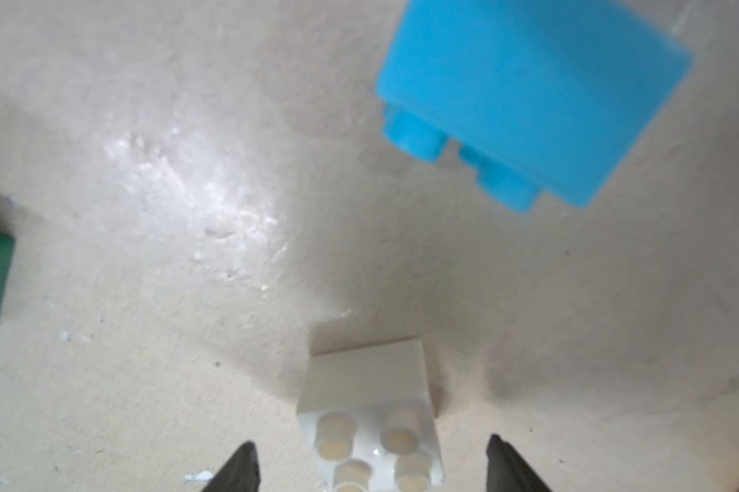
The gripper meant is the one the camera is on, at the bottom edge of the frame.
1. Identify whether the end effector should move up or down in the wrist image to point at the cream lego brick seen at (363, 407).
up
